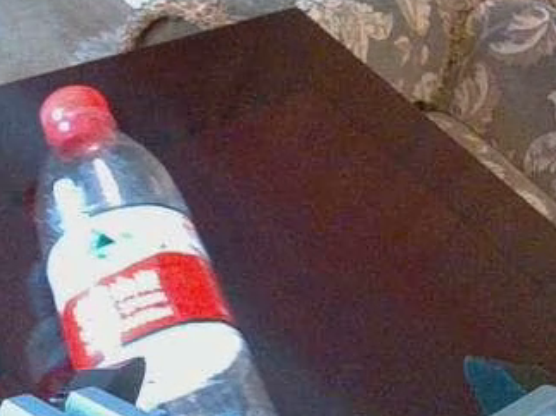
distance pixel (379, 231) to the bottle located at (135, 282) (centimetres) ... 20.4
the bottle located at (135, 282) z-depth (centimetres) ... 24.6
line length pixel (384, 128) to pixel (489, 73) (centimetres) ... 93.7
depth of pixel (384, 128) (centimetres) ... 49.4
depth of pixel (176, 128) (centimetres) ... 40.5
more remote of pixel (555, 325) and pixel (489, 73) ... pixel (489, 73)
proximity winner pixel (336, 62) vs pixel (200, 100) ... pixel (200, 100)
